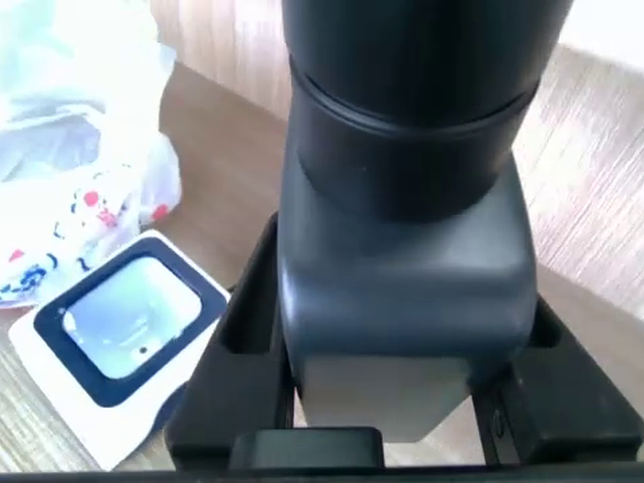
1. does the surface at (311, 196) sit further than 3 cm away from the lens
yep
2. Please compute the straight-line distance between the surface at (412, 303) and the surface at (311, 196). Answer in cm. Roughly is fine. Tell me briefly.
I get 2 cm.
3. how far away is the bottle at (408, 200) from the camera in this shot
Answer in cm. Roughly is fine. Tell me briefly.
Looks like 6 cm.
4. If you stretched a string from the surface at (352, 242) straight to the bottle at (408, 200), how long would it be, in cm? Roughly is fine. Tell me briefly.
About 1 cm apart.
